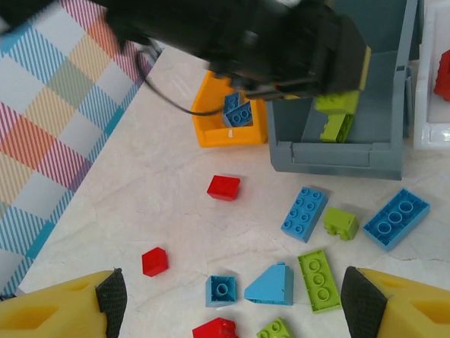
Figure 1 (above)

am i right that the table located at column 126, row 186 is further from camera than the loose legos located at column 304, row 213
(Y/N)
Y
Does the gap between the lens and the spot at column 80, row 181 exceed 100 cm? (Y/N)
N
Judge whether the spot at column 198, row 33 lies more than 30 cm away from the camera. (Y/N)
N
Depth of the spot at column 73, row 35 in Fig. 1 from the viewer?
That's 72.1 cm.
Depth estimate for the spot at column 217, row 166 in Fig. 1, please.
I'd estimate 50.7 cm.
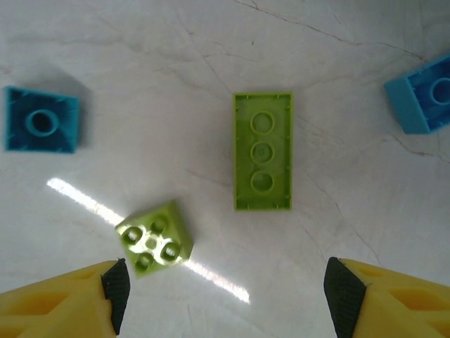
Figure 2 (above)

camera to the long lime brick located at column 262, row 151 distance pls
15.1 cm.
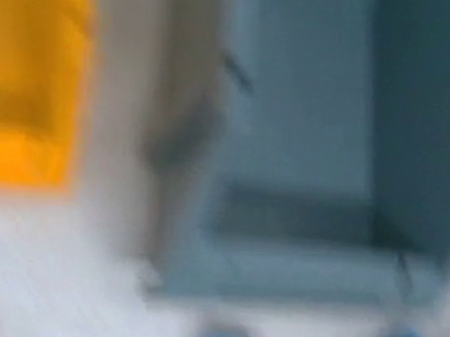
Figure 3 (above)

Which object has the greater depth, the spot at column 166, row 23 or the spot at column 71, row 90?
The spot at column 166, row 23 lies farther out.
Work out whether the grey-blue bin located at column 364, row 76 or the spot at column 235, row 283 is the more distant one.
The more distant is the grey-blue bin located at column 364, row 76.
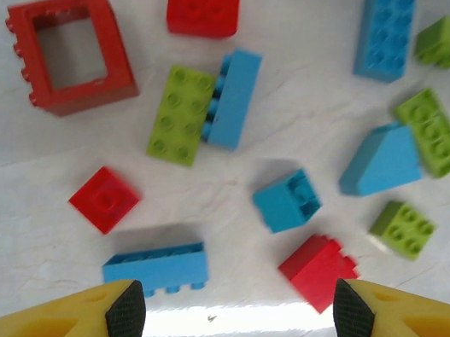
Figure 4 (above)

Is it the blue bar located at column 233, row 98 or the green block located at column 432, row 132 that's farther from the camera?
The green block, it's more distant.
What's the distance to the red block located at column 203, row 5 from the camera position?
It's about 22.4 cm away.
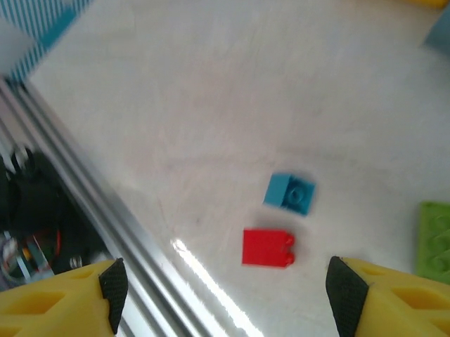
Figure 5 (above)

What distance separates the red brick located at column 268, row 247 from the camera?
Maybe 23.7 cm.
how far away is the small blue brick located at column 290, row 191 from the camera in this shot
Depth: 25.1 cm.
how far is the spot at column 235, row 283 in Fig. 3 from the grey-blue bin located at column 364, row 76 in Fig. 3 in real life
That's roughly 17.9 cm.
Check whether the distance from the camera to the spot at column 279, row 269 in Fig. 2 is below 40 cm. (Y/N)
Y
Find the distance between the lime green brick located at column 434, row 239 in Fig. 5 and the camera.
It's roughly 21.6 cm from the lens.
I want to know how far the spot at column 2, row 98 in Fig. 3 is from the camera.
I'd estimate 30.8 cm.
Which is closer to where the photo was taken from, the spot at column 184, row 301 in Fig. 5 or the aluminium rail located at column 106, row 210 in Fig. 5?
Going with the spot at column 184, row 301 in Fig. 5.
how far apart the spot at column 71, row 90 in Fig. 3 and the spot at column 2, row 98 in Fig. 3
7.1 cm
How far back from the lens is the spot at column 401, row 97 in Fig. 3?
The spot at column 401, row 97 in Fig. 3 sits about 36.1 cm away.
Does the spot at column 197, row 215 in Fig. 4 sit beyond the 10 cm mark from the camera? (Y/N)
Y
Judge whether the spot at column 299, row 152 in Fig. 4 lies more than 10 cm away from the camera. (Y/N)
Y
